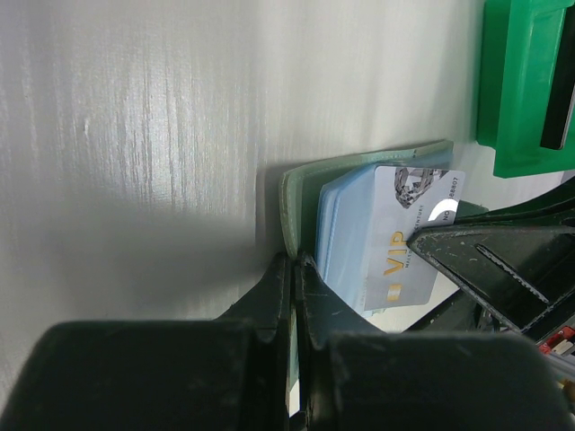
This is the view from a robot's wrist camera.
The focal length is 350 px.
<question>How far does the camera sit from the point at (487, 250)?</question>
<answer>190 mm.</answer>
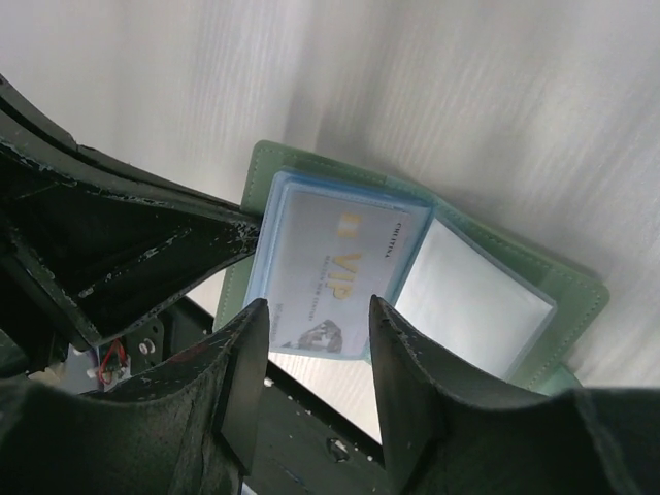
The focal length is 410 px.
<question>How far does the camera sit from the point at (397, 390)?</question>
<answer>94 mm.</answer>
